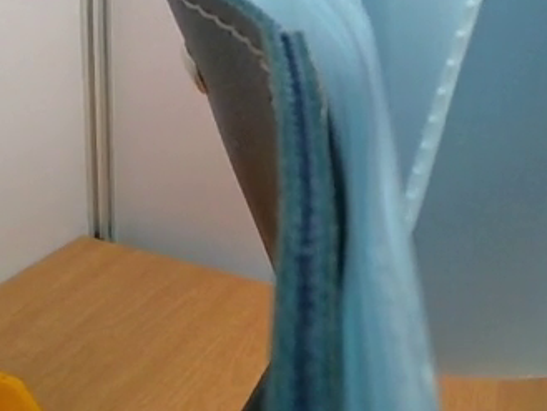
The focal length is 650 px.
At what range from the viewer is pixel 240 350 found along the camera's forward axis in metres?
0.786

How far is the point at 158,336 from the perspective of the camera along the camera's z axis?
805mm

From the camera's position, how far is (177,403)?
0.704m

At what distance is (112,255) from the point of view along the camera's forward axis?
3.216 ft

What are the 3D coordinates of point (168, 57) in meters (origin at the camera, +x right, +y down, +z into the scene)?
(-0.146, -0.208, 0.914)

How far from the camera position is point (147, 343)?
79.5cm

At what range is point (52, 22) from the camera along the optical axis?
2.856ft

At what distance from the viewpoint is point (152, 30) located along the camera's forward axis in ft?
2.986

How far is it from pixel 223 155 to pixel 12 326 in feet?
1.120

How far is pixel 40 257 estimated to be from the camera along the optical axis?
96.5cm

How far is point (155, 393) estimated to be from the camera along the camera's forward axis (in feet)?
2.352

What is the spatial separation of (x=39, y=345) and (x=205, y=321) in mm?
190

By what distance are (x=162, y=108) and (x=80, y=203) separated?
201 millimetres

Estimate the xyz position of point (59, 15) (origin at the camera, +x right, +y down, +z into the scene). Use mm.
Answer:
(-287, -255, 880)

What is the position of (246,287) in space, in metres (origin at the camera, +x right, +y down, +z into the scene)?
(-0.034, 0.110, 0.915)

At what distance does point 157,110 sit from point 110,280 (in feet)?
0.807

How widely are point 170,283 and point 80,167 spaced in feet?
0.769
